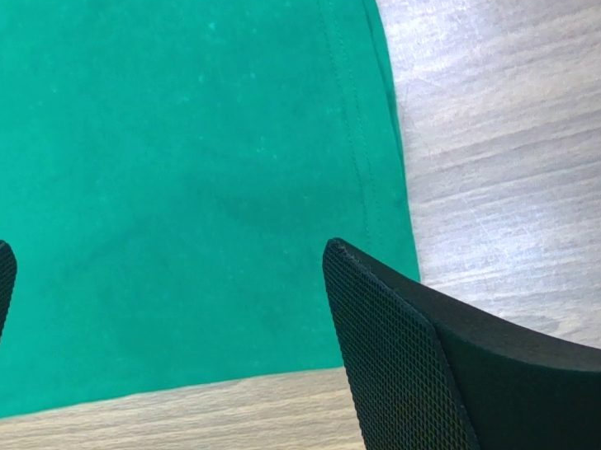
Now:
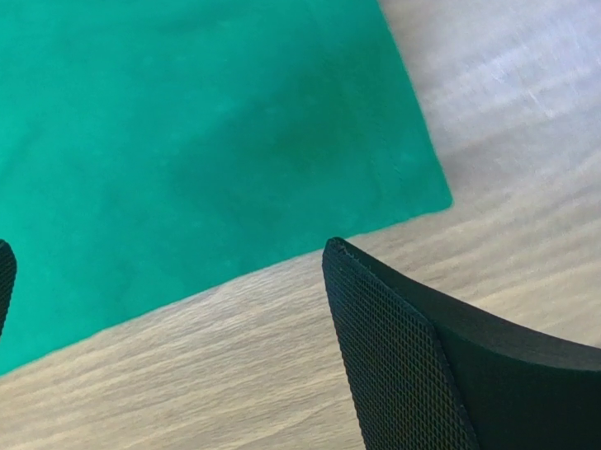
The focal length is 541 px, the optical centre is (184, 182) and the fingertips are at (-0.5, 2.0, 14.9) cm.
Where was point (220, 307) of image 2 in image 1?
[236, 396]
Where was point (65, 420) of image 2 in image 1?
out of view
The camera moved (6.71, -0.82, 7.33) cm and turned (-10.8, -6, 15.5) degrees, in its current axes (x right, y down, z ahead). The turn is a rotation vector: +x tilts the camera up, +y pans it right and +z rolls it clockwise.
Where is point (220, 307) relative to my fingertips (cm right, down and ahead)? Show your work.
Same point in image 1: (236, 396)
Lens distortion: small
With the camera's turn undone = (236, 396) rotated by (10.8, 6, -15.5) degrees = (330, 261)
Disparity in x = 330 − 220 = 110 px
Pixels from centre = 330 − 184 = 146 px
Depth = (focal length × move right − pixels from centre × move ahead) / disparity = (541 × 6.71 − 146 × 7.33) / 110 = (3630.11 − 1070.18) / 110 = 2559.93 / 110 = 23.3 cm
Right of the camera = (x − centre x) × depth / focal length = (220 − 184) × 23.3 / 541 = 1.6 cm
Down from the camera = (y − centre y) × depth / focal length = (307 − 182) × 23.3 / 541 = 5.4 cm
From the fingertips = (right, down, depth) − fingertips = (1.6, 5.4, 23.3) − (-0.5, 2.0, 14.9) = (2.1, 3.4, 8.4) cm
Is that point where the fingertips would close? no
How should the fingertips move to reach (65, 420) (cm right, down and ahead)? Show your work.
Same point in image 1: out of view, so can't triangulate
Depth ≈ 28.4 cm
Right of the camera ≈ -6.3 cm
Down from the camera ≈ 12.7 cm
From the fingertips = (right, down, depth) − fingertips = (-6.3, 12.7, 28.4) − (-0.5, 2.0, 14.9) = (-5.8, 10.7, 13.5) cm
Is that point where the fingertips would close? no
